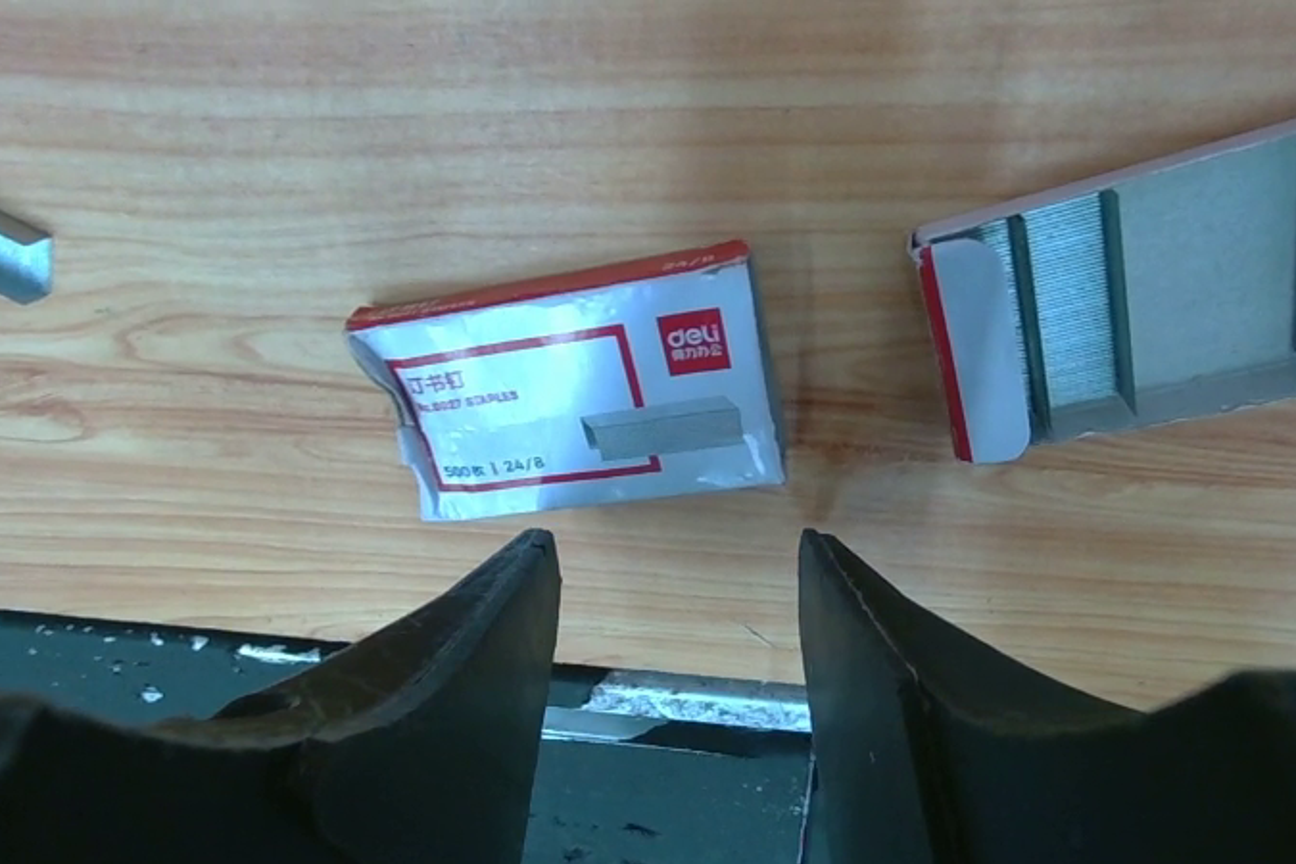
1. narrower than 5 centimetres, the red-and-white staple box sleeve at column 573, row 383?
Yes
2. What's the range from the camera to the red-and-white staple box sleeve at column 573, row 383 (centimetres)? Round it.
It's about 13 centimetres away.
